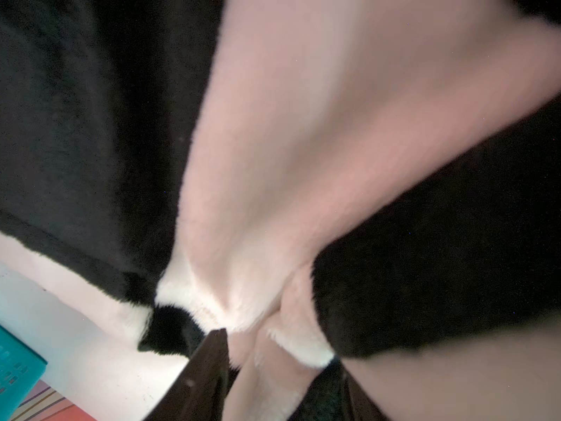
sensor-to-surface at x=31, y=352 distance ... 373 mm
sensor-to-surface at x=102, y=163 distance ... 91 mm
sensor-to-surface at x=237, y=28 distance ... 63 mm
sensor-to-surface at x=356, y=382 distance ... 69 mm
